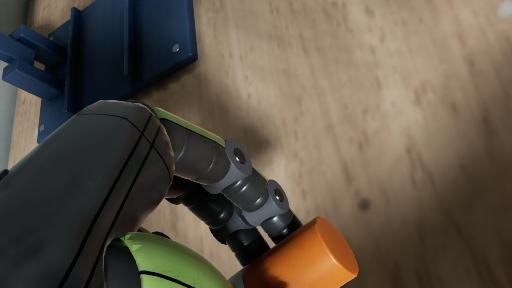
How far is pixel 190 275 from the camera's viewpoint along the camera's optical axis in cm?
10.2

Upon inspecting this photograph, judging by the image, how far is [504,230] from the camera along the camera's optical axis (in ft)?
0.801

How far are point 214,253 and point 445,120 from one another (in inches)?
6.91

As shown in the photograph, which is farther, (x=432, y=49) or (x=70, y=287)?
(x=432, y=49)

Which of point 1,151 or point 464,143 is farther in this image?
point 1,151

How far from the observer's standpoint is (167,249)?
102 millimetres

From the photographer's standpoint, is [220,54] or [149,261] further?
[220,54]

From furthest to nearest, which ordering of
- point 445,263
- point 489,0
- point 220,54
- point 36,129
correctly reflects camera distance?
1. point 36,129
2. point 220,54
3. point 489,0
4. point 445,263

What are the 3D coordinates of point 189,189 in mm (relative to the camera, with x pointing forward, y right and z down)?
(189, -26, 18)

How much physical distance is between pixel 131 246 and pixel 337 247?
0.098 meters

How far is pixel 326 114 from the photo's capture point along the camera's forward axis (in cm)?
32.9

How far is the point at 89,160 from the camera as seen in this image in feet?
0.349

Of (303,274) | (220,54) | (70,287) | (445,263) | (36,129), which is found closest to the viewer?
(70,287)

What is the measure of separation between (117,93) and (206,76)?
9.8 centimetres

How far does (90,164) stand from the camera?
10.5 cm

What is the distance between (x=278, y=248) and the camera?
0.601 feet

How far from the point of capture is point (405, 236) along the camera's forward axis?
271mm

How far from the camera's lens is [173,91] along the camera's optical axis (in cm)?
42.7

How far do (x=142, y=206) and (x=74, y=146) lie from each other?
21 mm

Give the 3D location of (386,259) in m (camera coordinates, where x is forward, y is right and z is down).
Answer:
(0.272, 0.073, 0.064)

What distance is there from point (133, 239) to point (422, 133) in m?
0.224

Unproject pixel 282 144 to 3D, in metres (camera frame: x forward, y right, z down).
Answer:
(0.341, 0.019, 0.000)

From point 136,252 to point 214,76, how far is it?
0.316 m
